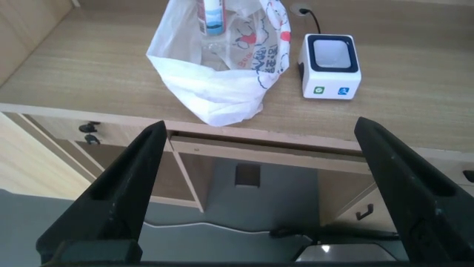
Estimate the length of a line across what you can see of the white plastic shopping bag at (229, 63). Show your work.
Real span ≈ 23.3 cm
Endpoints: (151, 63), (288, 63)
Span in the image = 288 − 151 = 137 px
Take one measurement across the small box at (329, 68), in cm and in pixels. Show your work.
Real span ≈ 12.2 cm
Endpoints: (329, 35), (329, 98)
Span in the image = 98 − 35 = 63 px
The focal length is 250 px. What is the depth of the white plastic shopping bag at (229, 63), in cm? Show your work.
Depth = focal length × real span / span in the image = 250 × 23.3 / 137 = 42.5 cm
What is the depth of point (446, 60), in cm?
54.4
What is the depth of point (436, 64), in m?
0.534
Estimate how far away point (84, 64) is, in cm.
51.4
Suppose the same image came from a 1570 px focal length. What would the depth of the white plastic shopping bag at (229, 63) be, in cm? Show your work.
Depth = focal length × real span / span in the image = 1570 × 23.3 / 137 = 267.0 cm
